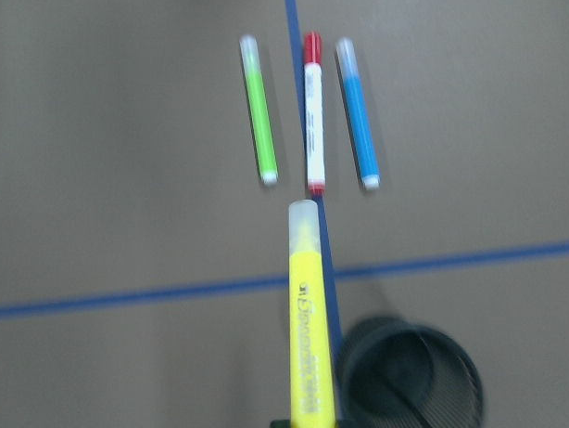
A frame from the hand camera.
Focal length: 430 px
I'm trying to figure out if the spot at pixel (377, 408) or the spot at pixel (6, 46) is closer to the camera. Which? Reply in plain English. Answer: The spot at pixel (377, 408) is closer.
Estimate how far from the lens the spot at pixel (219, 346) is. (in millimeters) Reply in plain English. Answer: That's 382 millimeters.
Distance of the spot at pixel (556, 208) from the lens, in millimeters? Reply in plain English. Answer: 377 millimeters from the camera.
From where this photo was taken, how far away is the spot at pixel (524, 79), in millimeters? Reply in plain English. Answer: 390 millimeters.
